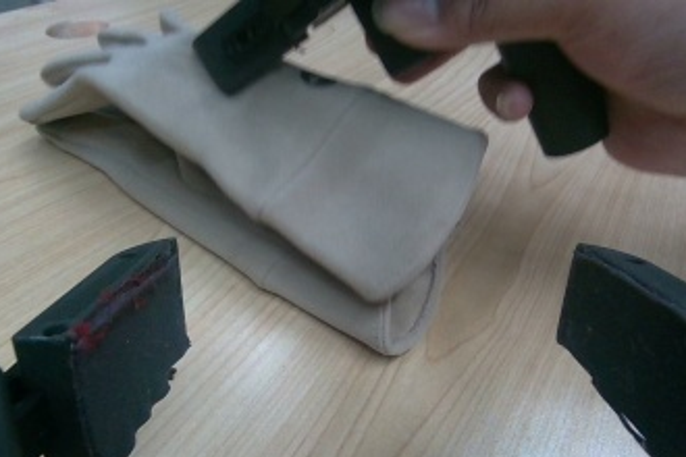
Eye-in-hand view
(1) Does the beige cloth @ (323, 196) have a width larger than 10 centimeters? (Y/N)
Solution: N
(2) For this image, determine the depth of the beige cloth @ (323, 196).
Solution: About 0.170 meters.
